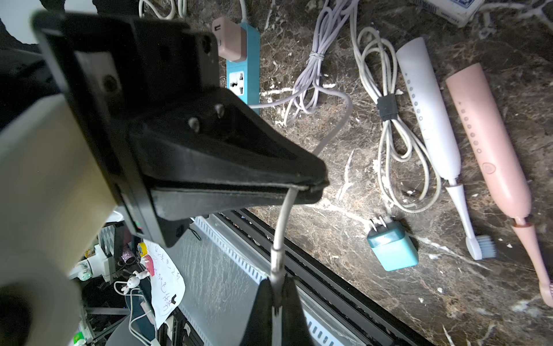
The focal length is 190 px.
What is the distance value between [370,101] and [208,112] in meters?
0.22

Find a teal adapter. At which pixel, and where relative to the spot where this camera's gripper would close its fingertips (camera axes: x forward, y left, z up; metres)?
(392, 245), offset (0.136, -0.141, -0.025)

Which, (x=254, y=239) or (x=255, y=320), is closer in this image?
(x=255, y=320)

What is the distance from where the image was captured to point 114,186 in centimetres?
9.4

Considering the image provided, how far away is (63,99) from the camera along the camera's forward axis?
7.3 cm

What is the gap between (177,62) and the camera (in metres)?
0.10

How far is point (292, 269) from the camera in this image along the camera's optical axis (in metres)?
0.36

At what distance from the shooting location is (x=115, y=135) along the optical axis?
0.08 metres

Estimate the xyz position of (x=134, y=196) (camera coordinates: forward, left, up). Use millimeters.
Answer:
(93, 67, -8)

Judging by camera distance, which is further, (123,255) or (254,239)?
(123,255)

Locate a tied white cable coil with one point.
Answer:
(389, 124)

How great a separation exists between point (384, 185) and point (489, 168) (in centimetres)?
9.3

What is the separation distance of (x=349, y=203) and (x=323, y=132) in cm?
10.3

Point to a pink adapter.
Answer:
(230, 41)

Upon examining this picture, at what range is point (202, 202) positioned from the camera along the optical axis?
9.1 cm

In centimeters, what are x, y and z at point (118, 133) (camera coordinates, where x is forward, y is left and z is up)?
(7.6, 6.1, 1.6)

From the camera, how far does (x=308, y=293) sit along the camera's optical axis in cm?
34.7

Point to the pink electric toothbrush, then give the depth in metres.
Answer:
[491, 144], 0.177 metres

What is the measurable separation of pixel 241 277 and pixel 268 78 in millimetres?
396

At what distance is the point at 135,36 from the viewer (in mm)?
74

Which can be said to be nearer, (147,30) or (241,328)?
(147,30)

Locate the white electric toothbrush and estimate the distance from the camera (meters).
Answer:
(428, 120), 0.199 meters

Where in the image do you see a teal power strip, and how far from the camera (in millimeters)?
[242,69], 311 millimeters
